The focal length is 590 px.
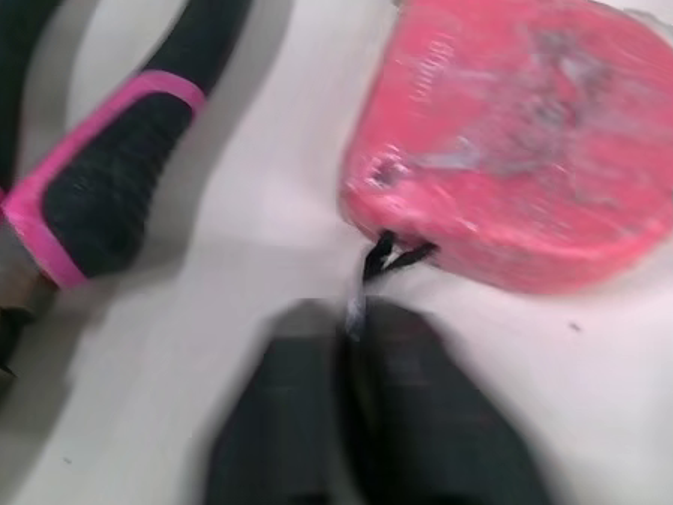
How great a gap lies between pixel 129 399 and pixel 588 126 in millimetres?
90

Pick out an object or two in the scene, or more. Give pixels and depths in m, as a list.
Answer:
- tape measure (528, 120): 0.104 m
- pliers (3, 195): 0.099 m

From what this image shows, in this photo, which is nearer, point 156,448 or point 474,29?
point 156,448

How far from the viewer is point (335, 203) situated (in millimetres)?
111

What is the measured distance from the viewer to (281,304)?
10.3 cm

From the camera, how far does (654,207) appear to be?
9.8cm

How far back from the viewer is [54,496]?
88 millimetres

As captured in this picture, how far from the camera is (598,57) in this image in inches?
4.32

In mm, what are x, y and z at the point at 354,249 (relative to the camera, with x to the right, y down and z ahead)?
(3, 0, 108)

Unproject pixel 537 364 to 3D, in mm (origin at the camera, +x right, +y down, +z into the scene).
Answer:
(34, 19, 101)

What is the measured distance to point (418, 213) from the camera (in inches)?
3.81

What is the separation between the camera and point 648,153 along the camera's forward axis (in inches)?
4.01

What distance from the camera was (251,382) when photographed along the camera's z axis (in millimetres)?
78

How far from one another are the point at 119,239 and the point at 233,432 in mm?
44

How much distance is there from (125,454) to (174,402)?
0.011 meters
